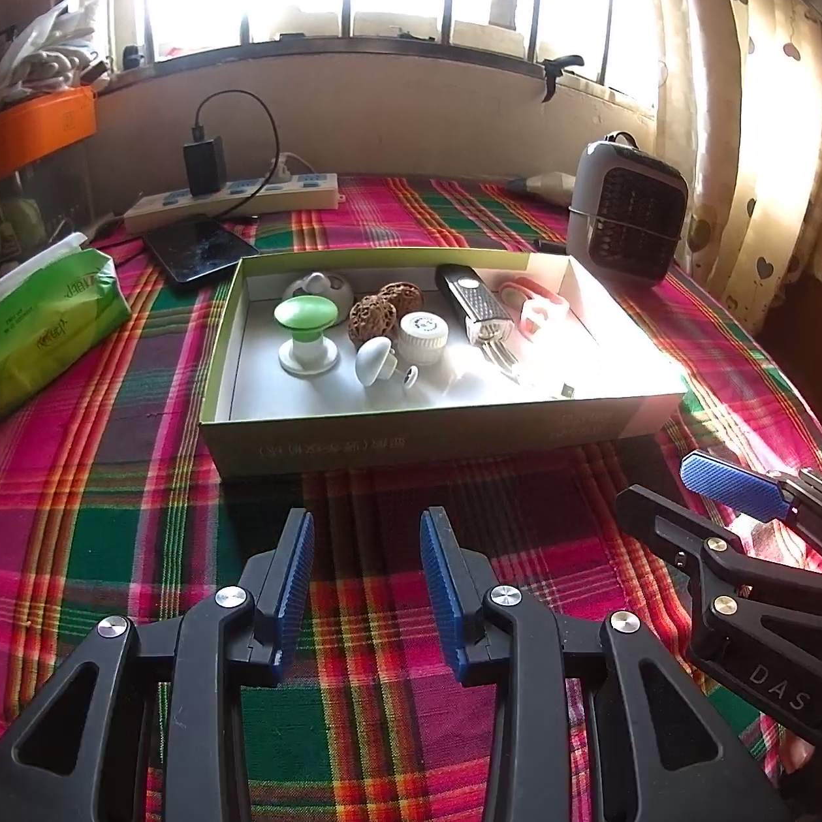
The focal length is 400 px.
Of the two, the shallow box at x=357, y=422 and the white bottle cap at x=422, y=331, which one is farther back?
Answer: The white bottle cap, it's more distant.
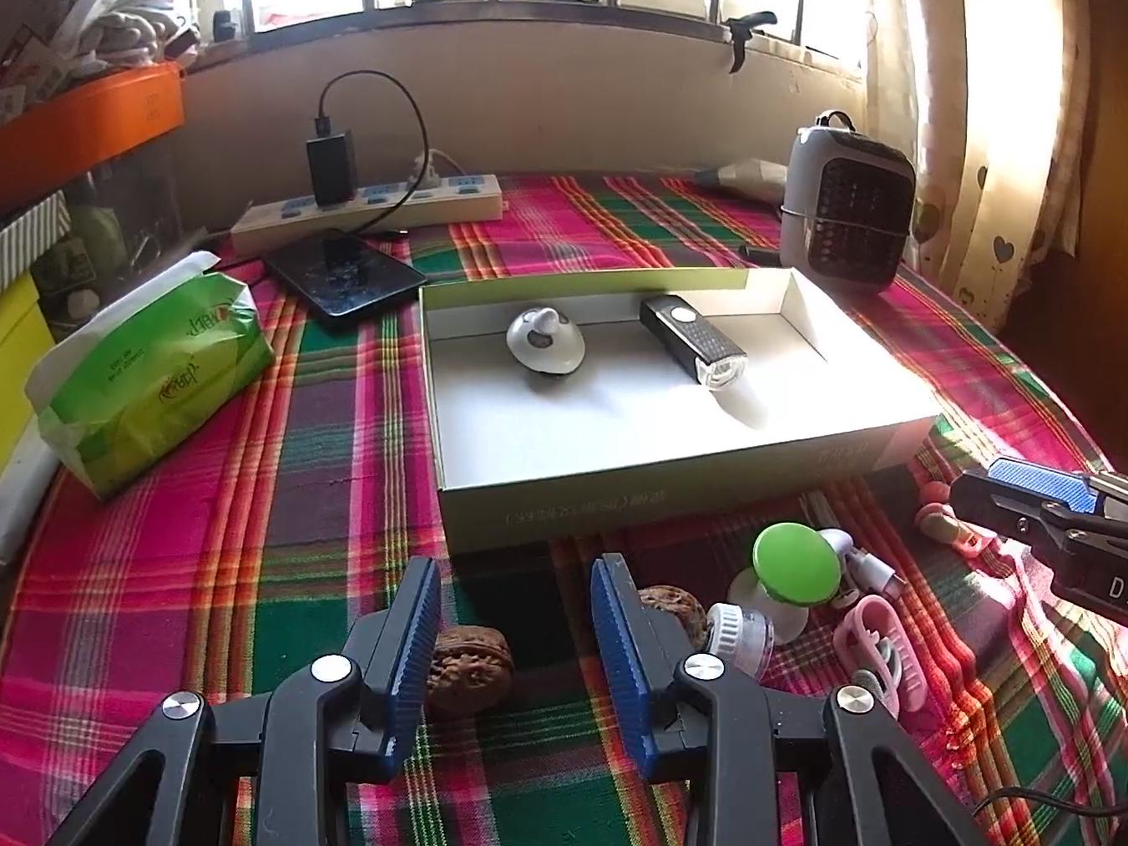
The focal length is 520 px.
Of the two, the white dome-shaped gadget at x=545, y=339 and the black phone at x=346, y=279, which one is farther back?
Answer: The black phone, it's more distant.
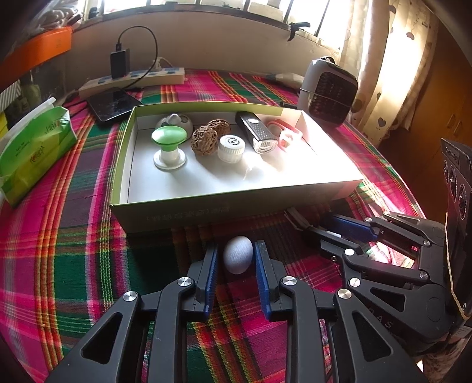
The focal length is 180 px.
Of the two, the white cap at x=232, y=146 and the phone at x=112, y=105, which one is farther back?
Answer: The phone, it's more distant.
